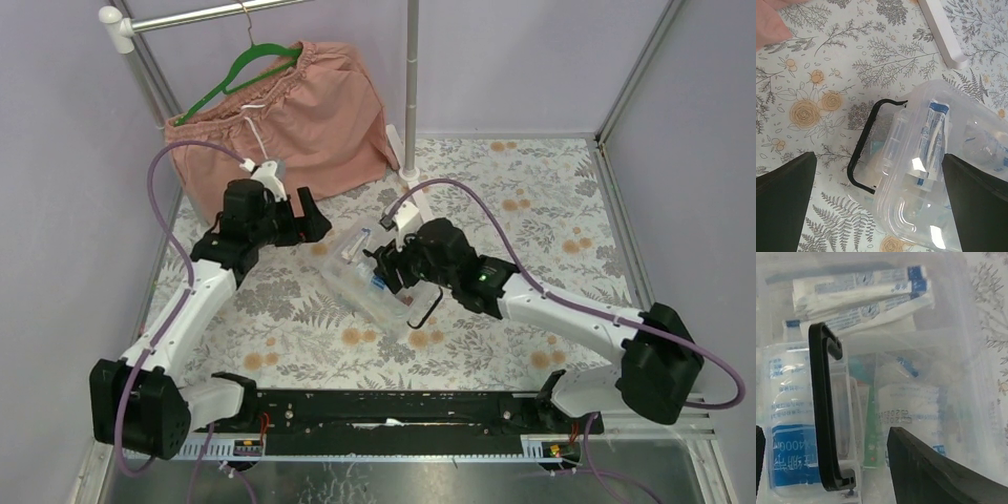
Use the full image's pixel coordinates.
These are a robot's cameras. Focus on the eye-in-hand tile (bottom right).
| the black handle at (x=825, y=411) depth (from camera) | 15.1cm |
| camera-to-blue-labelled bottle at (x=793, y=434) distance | 17.9cm |
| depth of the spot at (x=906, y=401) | 18.8cm |
